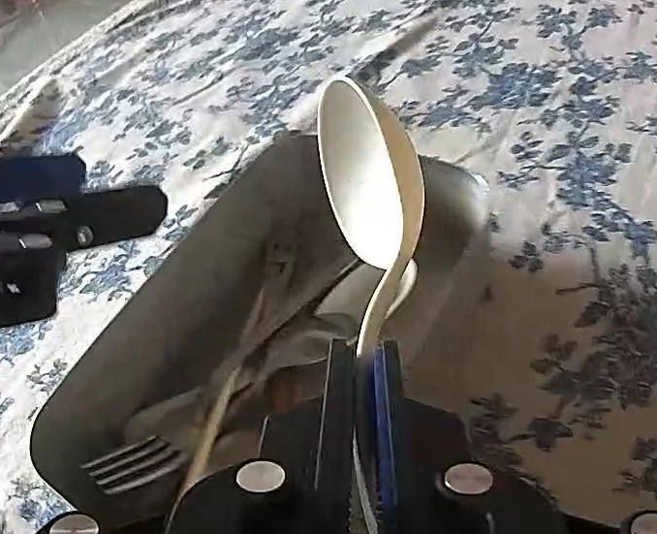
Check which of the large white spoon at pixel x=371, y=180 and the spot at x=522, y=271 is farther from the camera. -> the spot at x=522, y=271
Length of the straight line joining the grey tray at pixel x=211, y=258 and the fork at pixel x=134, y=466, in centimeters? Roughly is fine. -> about 11 centimeters
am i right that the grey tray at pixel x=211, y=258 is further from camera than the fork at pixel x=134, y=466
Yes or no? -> yes
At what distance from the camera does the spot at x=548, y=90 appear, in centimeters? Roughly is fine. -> about 38 centimeters
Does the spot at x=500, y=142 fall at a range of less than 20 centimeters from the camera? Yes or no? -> no
